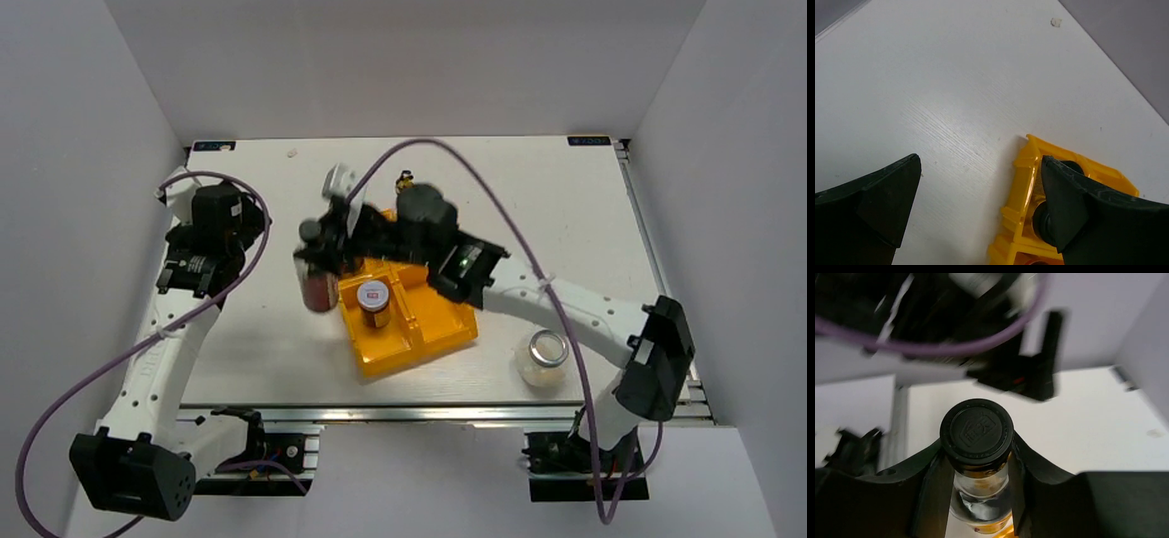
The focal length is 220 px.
Farther one, the black-lidded jar @ (1043, 218) or the spot at pixel (1128, 33)?
Answer: the spot at pixel (1128, 33)
From the camera, how far is the spot at pixel (1011, 91) (metres)?
Answer: 0.434 metres
How far from the camera would you say the spot at pixel (931, 177) is (metres)?
Answer: 0.363 metres
How far off is the black-lidded jar @ (1043, 218) from the spot at pixel (1011, 91) (metres)?
Answer: 0.244 metres
What's the length of the vector from the spot at pixel (931, 177) to the spot at pixel (971, 23) (metres)?
Answer: 0.301 metres
